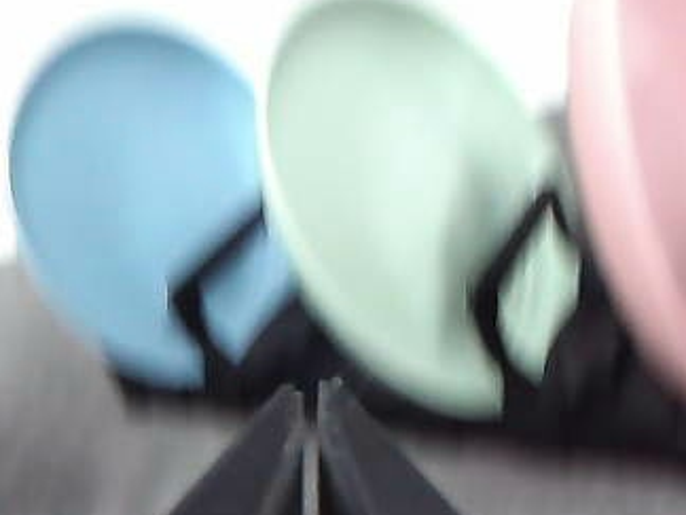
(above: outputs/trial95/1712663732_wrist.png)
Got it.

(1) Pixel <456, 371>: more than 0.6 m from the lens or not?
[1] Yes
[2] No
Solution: [2]
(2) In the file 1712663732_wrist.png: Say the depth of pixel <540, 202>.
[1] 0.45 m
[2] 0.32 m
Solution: [1]
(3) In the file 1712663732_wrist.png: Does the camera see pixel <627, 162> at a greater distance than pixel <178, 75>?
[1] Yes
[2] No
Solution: [2]
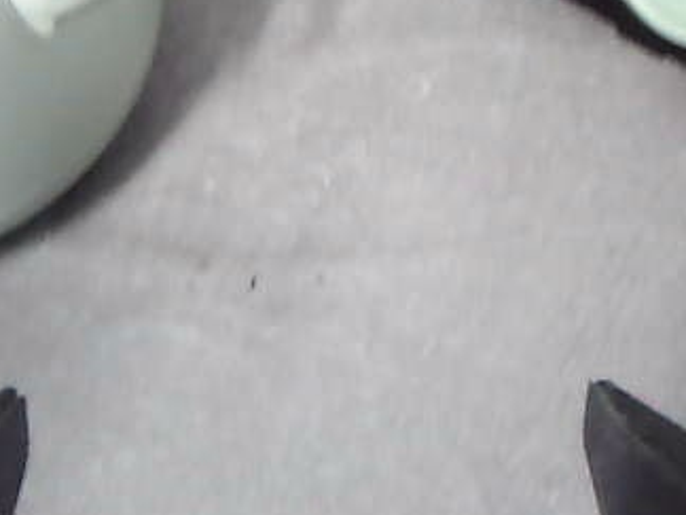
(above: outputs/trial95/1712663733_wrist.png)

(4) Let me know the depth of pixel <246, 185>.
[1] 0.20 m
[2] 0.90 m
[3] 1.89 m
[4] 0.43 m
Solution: [4]
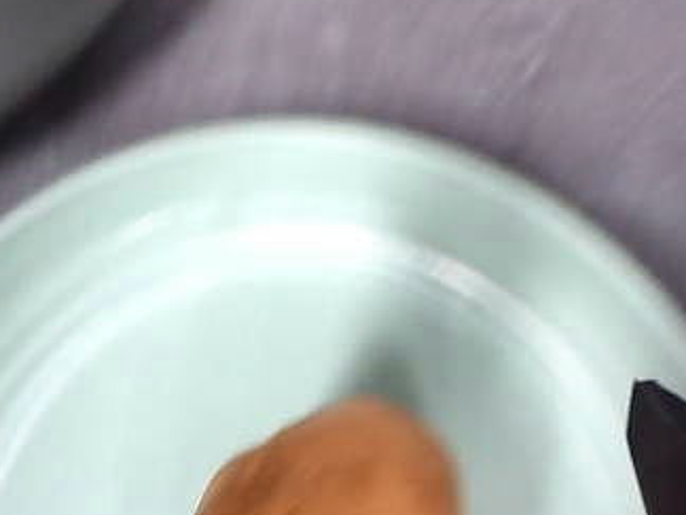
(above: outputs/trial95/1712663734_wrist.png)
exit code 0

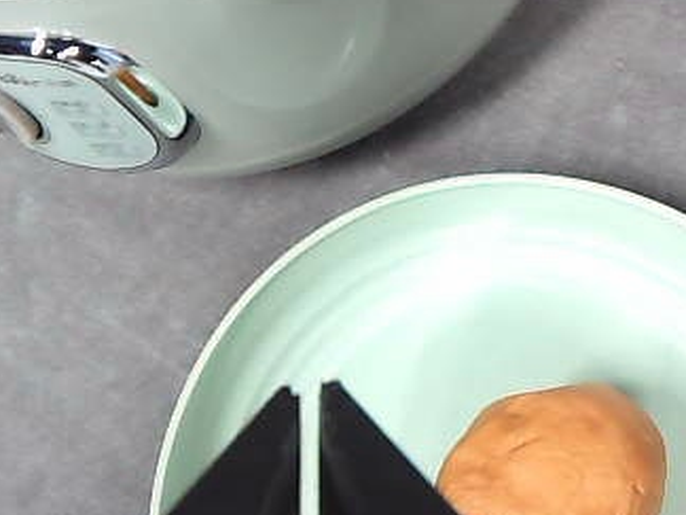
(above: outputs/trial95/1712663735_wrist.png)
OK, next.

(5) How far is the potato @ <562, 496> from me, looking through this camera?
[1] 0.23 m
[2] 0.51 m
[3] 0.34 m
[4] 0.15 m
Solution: [1]
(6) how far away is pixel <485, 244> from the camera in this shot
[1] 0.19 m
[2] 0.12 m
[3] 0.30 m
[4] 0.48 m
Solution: [3]
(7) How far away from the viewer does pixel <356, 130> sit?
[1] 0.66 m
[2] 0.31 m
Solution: [2]
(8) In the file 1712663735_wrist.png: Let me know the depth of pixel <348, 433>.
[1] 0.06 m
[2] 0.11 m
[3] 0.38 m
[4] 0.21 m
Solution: [2]
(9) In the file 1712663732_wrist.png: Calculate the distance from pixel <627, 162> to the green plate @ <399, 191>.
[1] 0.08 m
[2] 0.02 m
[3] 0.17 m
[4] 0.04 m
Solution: [3]
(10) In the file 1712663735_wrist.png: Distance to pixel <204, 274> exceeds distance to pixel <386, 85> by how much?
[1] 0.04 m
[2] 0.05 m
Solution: [2]
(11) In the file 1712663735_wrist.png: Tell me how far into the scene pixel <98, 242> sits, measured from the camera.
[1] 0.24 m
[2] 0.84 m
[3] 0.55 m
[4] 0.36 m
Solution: [4]
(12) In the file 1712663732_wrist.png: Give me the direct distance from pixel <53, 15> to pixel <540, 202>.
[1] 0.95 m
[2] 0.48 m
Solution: [2]
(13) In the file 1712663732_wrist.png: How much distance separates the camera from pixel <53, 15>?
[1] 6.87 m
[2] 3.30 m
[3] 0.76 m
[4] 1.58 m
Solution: [3]
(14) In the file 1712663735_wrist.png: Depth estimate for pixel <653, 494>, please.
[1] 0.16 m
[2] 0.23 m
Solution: [2]
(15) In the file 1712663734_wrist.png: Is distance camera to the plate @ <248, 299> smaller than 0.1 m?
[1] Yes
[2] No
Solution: [2]
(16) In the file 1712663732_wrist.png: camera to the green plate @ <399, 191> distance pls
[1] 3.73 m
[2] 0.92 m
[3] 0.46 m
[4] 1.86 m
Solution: [3]
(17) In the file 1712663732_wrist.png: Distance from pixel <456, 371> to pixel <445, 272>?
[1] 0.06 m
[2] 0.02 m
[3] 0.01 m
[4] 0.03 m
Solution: [1]
